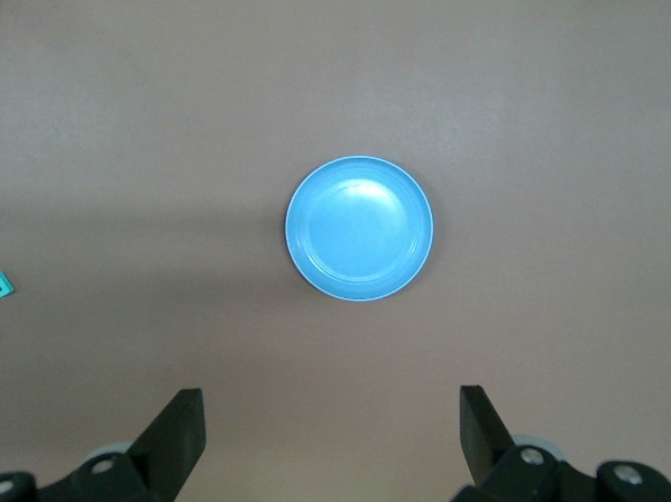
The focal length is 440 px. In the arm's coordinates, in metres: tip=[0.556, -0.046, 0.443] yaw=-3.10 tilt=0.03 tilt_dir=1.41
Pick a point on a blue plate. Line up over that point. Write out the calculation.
Blue plate: pixel (360, 224)
Spot straight below the gripper: (352, 231)
Offset right in the picture: about 0.011 m
Offset up in the picture: about 0.010 m
Picture right, in the arm's axes = (cos(yaw), sin(yaw)) = (cos(-3.10), sin(-3.10)) = (-0.999, -0.042)
Picture up, in the arm's axes = (-sin(yaw), cos(yaw)) = (0.042, -0.999)
Move = offset right * picture right + offset up * picture up = 0.011 * (-0.999, -0.042) + 0.010 * (0.042, -0.999) = (-0.011, -0.010) m
Goal = tip + move = (0.556, -0.046) + (-0.011, -0.010) = (0.545, -0.056) m
Length of the move = sqrt((-0.011)^2 + (-0.010)^2) = 0.015 m
Lined up to begin with (within 0.02 m)? 0.015 < 0.02, so yes
